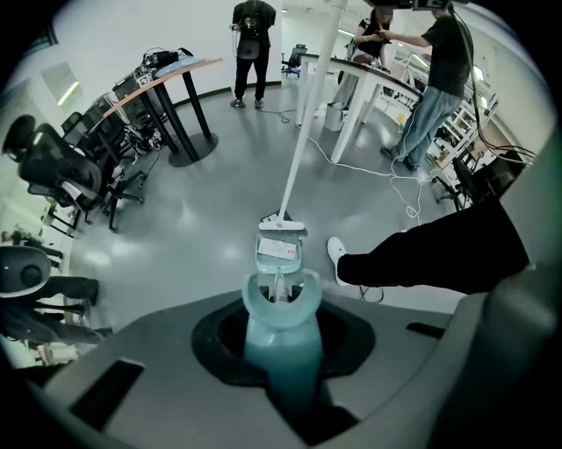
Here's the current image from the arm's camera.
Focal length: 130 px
In camera coordinates, the spot at pixel (273, 103) has a depth of 161cm.
The spot at pixel (252, 216) and the spot at pixel (237, 244) are 21cm apart.
The spot at pixel (237, 244) appears at a camera distance of 77cm.
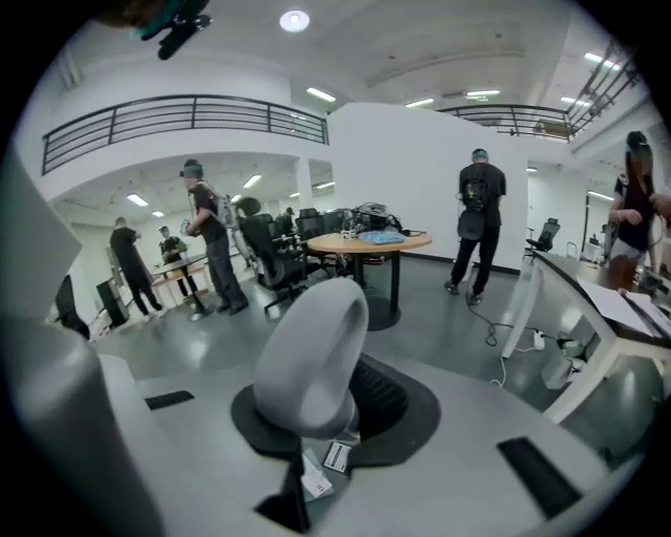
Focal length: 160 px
In camera coordinates, the spot at pixel (407, 309) has a depth of 151cm.
The spot at pixel (273, 147) and the spot at pixel (207, 291) are 304cm apart.
The spot at pixel (207, 291) appears at a camera distance of 232cm.
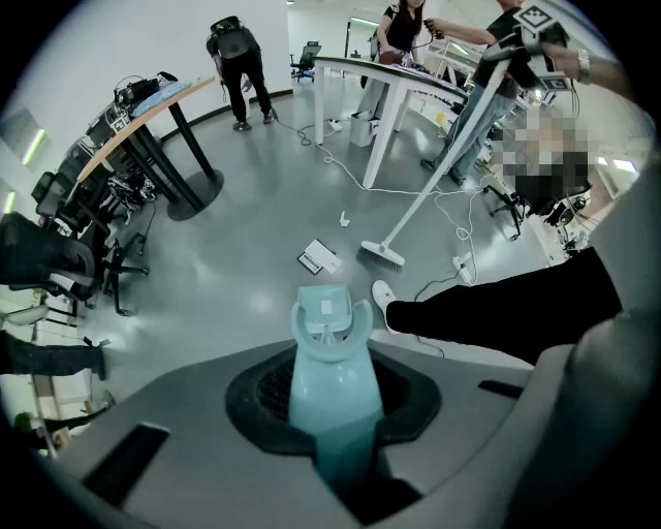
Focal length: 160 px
In camera coordinates, the spot at pixel (229, 340) has a depth of 68cm.
The spot at pixel (208, 225) and the spot at pixel (383, 169) are 145cm apart.
The spot at pixel (457, 352) appears at a camera distance of 73cm.
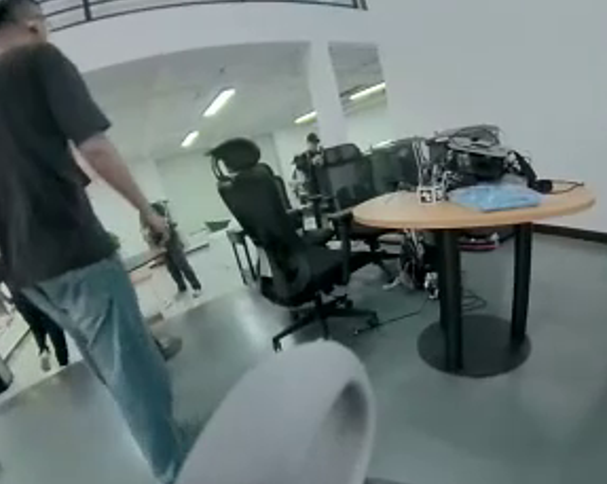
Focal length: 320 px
In camera coordinates, the spot at pixel (72, 413) has a depth of 173cm.
The spot at pixel (113, 413) and the spot at pixel (72, 413) are 43cm apart.
The spot at pixel (390, 72) appears at a camera distance of 366cm.
